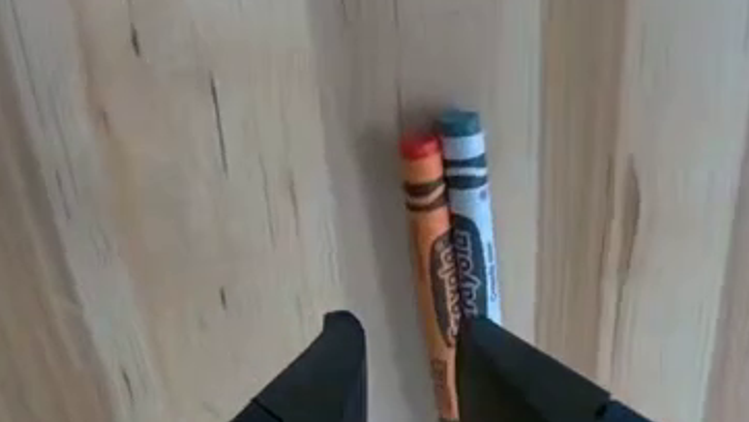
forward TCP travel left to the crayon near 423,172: 1.3 inches
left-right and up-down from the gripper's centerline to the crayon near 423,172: right: 0.1 inches / up: 0.7 inches
